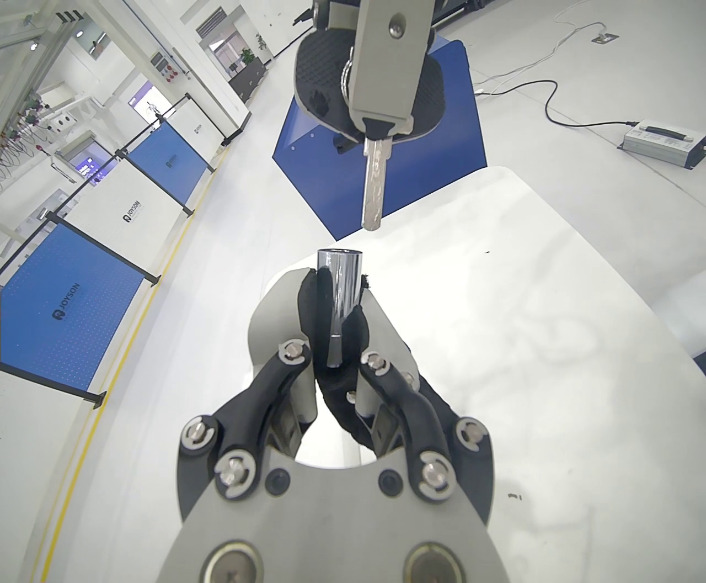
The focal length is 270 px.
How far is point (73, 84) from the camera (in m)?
3.999
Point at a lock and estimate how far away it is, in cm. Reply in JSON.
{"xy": [341, 276], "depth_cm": 10.5}
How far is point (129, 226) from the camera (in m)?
3.107
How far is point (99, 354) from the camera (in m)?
2.375
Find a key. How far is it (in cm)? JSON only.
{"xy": [374, 182], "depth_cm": 9.9}
